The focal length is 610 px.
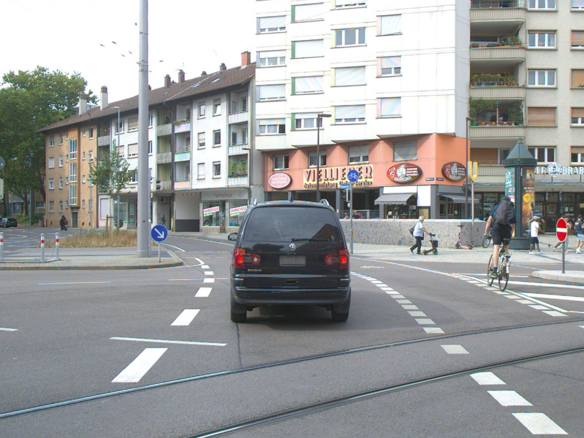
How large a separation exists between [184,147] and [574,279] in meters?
53.3

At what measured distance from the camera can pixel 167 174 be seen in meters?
66.3

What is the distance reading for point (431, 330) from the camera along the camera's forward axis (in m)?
8.41

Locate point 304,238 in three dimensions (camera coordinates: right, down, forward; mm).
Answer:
(169, 251, 8136)

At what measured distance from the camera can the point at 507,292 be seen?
1243 cm

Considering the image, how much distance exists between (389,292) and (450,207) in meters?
33.8

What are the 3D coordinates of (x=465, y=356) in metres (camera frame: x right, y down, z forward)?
(1.93, 1.46, 6.74)

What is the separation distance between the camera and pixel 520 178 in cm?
3049

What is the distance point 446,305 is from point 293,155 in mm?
41989

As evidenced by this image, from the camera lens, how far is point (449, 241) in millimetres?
32630

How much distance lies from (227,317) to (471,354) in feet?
12.5

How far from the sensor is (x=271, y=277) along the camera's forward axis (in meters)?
7.89

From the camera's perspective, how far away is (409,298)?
1137 cm

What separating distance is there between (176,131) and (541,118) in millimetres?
35449

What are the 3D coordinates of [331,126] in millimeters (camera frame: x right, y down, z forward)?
(2996, -6669, 46030)

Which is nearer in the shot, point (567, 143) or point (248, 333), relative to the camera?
point (248, 333)

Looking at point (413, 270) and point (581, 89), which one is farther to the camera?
point (581, 89)

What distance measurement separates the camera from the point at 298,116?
49.2 metres

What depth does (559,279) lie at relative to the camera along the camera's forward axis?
14.6m

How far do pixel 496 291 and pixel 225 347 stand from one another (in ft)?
24.2

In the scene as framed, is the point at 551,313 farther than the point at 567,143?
No

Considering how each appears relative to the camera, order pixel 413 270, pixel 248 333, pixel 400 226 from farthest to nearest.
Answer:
pixel 400 226
pixel 413 270
pixel 248 333

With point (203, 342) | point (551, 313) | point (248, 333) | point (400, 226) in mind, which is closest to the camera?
point (203, 342)
